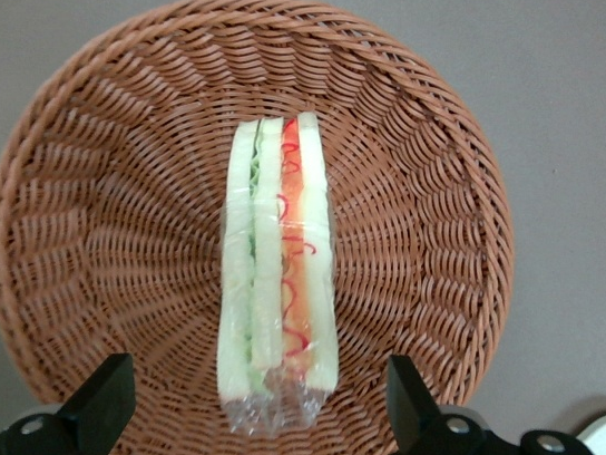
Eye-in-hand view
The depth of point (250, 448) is 28 cm.
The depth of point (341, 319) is 28 cm.
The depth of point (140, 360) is 29 cm.
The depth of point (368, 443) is 26 cm.
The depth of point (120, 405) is 14 cm.
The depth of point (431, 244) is 27 cm.
